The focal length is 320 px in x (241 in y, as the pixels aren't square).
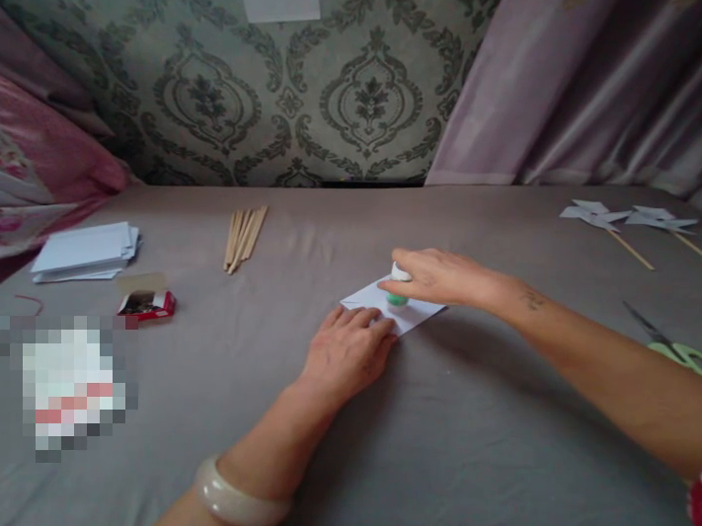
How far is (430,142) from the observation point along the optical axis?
0.752 m

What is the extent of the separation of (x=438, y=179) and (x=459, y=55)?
0.306 metres

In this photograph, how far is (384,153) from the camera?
0.777 m

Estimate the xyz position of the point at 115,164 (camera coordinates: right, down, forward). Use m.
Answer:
(-0.503, -0.280, 0.658)

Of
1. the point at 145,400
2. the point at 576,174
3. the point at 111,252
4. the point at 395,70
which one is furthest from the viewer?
the point at 576,174

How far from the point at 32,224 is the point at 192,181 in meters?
0.414

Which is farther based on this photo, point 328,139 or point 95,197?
point 328,139

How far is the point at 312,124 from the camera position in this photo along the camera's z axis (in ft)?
2.336

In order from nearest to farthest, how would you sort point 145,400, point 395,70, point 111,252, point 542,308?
point 542,308 < point 145,400 < point 111,252 < point 395,70

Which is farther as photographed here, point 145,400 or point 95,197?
point 95,197

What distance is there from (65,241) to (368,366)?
53.4 centimetres

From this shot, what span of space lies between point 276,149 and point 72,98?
0.391 meters

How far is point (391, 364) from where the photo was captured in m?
0.348

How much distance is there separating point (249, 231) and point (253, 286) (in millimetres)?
162

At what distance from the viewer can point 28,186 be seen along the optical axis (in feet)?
1.608

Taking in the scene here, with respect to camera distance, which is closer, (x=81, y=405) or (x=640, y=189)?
(x=81, y=405)

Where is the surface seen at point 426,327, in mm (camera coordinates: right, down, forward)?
(94, 107, 400)

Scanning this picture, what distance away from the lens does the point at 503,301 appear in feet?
0.848

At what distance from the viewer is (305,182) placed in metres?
0.853

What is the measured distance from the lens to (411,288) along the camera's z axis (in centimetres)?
32.5

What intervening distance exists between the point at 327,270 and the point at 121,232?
35.4 cm

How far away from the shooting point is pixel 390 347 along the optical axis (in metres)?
0.361

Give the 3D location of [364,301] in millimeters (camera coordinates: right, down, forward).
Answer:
(18, 67, 424)
